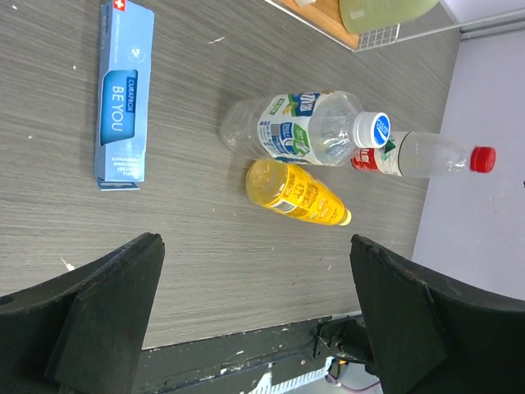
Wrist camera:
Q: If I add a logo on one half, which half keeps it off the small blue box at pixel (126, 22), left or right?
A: right
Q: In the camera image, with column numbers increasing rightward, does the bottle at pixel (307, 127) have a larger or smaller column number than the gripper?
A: larger
